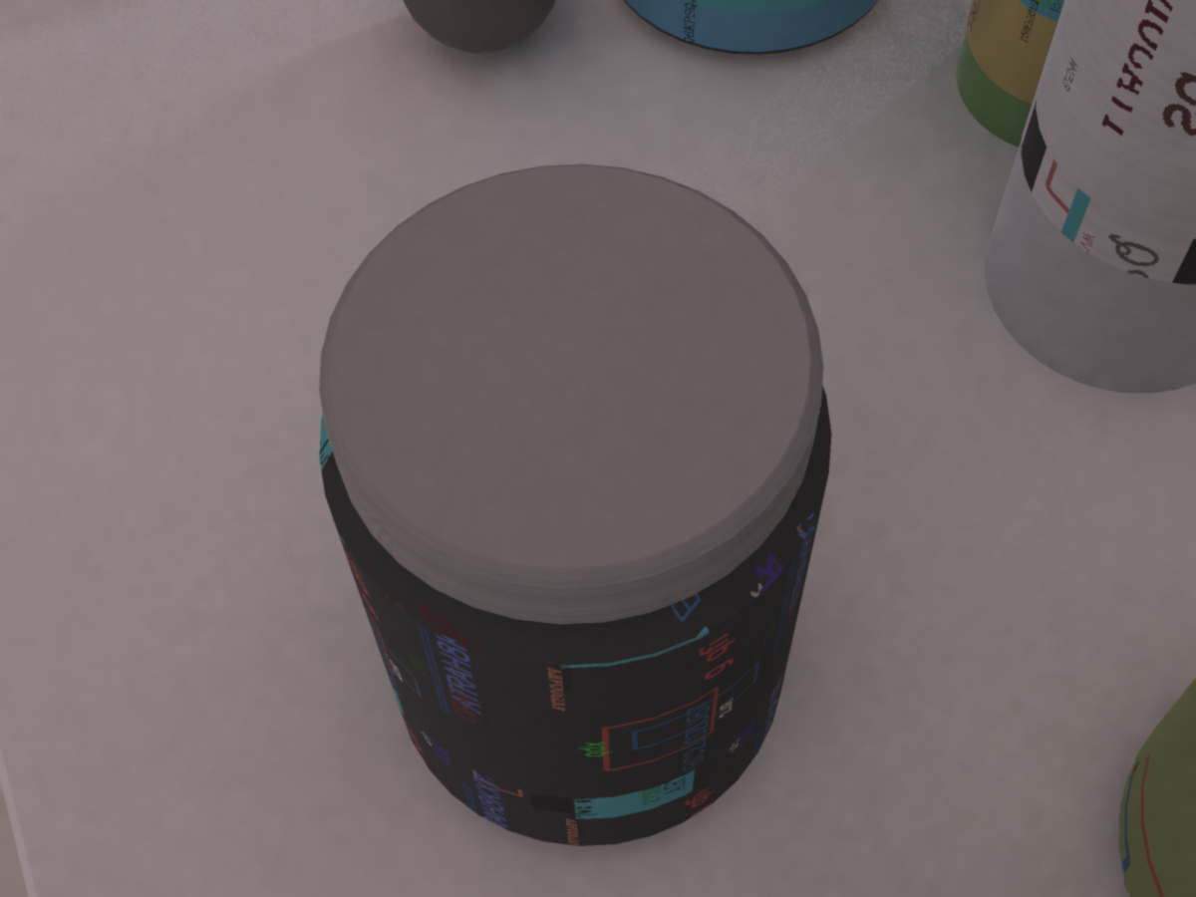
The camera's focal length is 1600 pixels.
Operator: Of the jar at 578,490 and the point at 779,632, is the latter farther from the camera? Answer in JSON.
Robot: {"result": true}
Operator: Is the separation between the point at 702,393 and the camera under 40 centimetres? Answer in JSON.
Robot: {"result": true}
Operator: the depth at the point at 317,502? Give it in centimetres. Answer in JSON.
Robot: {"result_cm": 33.5}
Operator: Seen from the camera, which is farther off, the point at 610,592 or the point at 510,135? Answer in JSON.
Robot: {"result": "point at 510,135"}
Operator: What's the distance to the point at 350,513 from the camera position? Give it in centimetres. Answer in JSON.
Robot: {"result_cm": 22.7}
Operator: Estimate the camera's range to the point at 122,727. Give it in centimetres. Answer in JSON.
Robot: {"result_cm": 31.1}
